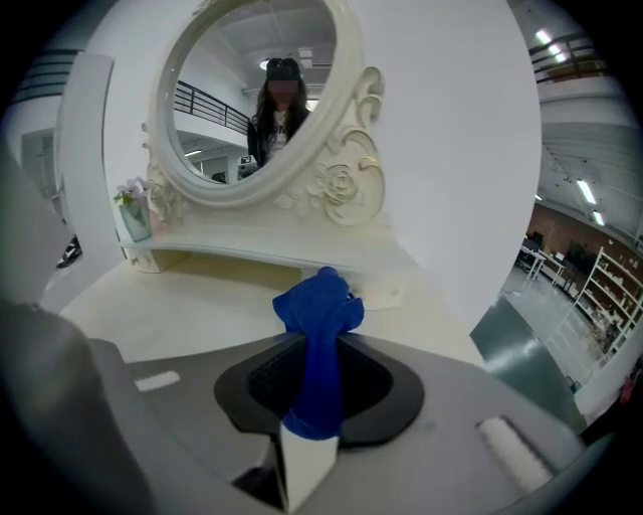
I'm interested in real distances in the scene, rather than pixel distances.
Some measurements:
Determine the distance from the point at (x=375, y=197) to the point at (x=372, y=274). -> About 14.6cm.
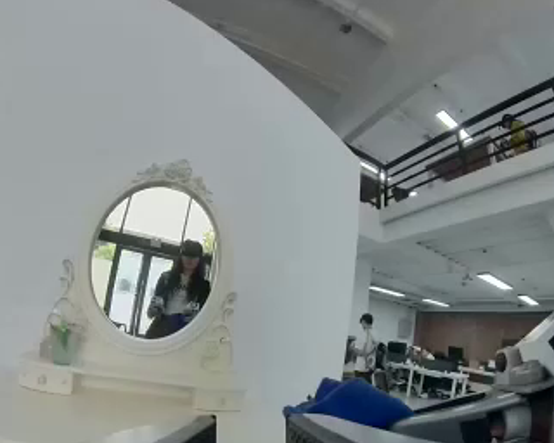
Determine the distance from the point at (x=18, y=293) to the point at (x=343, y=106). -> About 531.4cm.
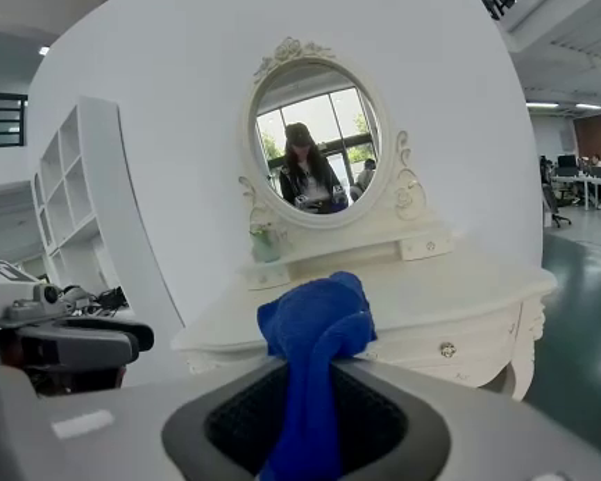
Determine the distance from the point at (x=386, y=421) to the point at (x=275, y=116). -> About 86.4cm.
